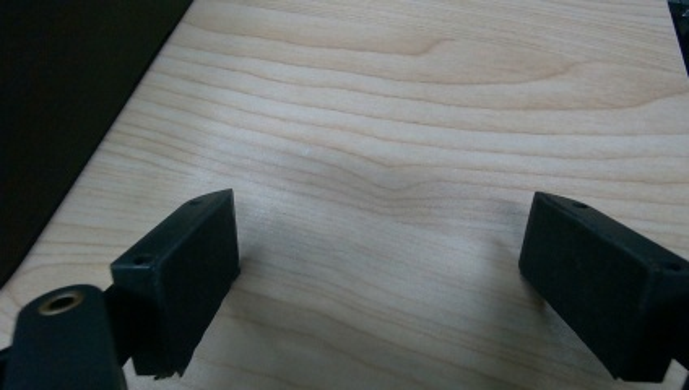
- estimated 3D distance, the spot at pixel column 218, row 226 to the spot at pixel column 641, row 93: 15 cm
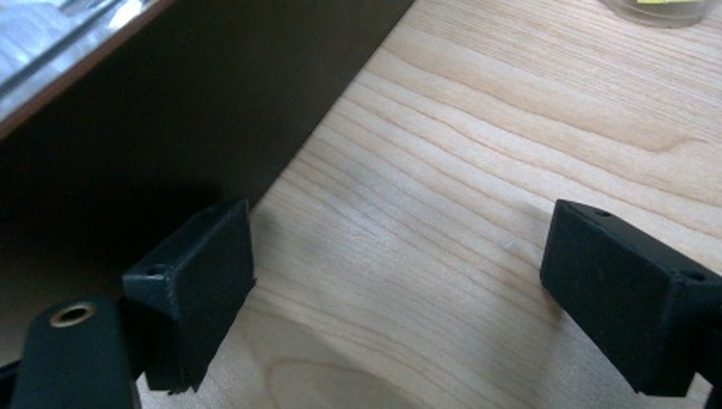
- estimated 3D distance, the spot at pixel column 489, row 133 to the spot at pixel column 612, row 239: 6 cm
